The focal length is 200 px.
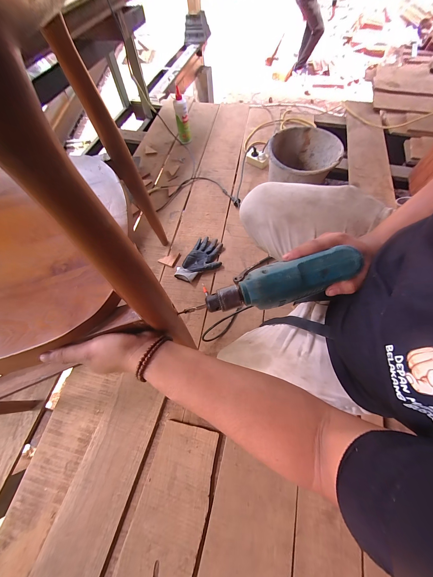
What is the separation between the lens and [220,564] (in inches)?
17.34

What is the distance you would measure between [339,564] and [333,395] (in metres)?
0.40

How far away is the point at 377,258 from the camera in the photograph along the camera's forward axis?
27.6 cm

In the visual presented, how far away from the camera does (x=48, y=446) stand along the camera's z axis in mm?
552

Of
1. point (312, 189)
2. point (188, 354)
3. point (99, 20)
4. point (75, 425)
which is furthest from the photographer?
point (99, 20)

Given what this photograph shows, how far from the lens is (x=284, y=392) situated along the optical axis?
24.4 centimetres

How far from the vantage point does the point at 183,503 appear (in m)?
0.49

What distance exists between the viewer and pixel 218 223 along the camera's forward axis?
88.0 centimetres

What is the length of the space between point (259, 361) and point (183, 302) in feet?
1.20

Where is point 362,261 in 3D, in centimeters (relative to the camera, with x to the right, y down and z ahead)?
(19.3, -3.6, 26.9)

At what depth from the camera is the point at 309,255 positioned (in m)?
0.28

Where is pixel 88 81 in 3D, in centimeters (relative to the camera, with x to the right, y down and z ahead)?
(-19.2, -30.8, 30.4)

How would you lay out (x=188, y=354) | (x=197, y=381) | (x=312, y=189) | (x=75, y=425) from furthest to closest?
(x=75, y=425) > (x=312, y=189) > (x=188, y=354) > (x=197, y=381)

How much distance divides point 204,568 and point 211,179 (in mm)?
1274

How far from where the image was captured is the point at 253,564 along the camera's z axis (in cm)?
44.0

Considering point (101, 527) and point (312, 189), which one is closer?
point (312, 189)

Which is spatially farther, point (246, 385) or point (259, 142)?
point (259, 142)

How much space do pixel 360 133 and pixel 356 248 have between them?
3.938 feet

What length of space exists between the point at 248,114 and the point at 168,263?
3.601 feet

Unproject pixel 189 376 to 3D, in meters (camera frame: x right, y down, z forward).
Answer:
(-0.032, 0.103, 0.240)

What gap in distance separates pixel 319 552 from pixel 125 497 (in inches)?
17.92

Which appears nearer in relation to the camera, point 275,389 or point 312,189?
point 275,389

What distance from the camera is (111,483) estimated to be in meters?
0.51
